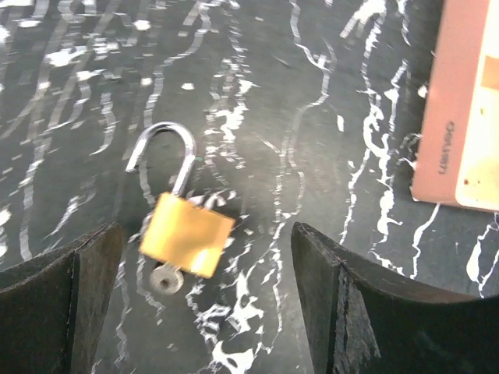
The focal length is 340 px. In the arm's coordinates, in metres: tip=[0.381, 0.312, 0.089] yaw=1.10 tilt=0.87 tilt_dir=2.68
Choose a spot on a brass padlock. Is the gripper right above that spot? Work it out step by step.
Brass padlock: pixel (189, 230)
Where the gripper would land: (209, 219)
Error right in the picture ~ -0.012 m
Error up in the picture ~ -0.007 m
Picture right, in the arm's axes = (cos(yaw), sin(yaw)) = (cos(1.10), sin(1.10)) = (0.454, 0.891)
Picture up, in the arm's axes = (-sin(yaw), cos(yaw)) = (-0.891, 0.454)
Move = error right * picture right + error up * picture up = -0.012 * (0.454, 0.891) + (-0.007) * (-0.891, 0.454) = (0.001, -0.014) m
Target = tip + move = (0.381, 0.312) + (0.001, -0.014) = (0.382, 0.298) m
Length of the move = sqrt(0.001**2 + (-0.014)**2) = 0.014 m
Lined up (within 0.02 m)? 0.014 < 0.02, so yes
